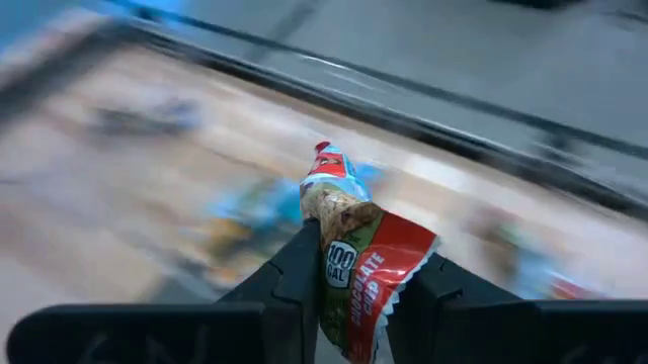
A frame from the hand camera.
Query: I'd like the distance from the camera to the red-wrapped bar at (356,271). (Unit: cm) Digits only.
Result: 7.4
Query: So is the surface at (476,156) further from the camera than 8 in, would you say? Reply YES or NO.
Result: YES.
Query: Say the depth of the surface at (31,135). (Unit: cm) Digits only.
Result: 47.3
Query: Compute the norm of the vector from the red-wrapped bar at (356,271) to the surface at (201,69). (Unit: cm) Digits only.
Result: 55.2
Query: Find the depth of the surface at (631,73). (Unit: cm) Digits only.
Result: 99.5
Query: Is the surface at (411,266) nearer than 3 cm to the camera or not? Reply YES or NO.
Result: NO.
